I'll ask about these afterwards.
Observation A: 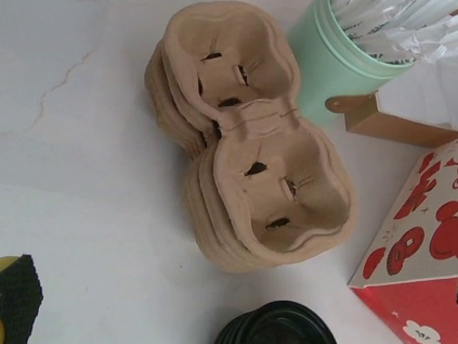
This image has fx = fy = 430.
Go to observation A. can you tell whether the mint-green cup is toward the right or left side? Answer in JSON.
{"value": "right"}
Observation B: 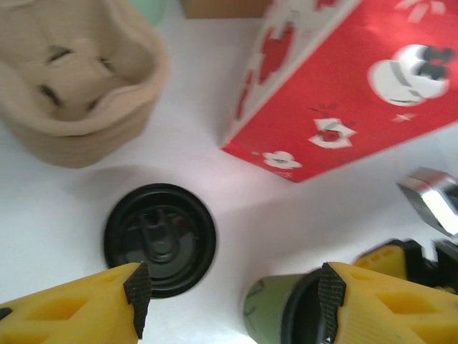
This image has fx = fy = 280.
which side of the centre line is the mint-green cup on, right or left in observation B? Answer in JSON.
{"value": "left"}
